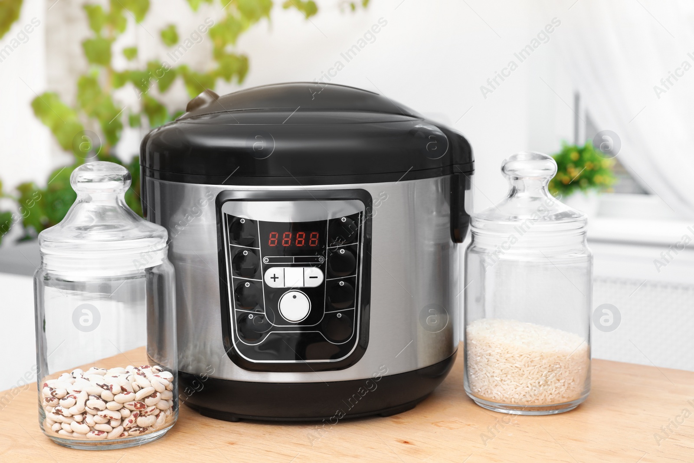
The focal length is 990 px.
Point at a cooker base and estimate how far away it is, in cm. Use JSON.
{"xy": [314, 397], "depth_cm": 80.4}
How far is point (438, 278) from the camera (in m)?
0.849
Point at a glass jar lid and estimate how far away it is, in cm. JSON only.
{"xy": [103, 228], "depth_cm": 77.9}
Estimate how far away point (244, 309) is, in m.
0.801
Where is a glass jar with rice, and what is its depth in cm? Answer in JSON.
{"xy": [527, 298], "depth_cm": 85.0}
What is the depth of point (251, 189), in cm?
78.5
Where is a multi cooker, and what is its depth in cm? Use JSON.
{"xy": [309, 249], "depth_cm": 78.9}
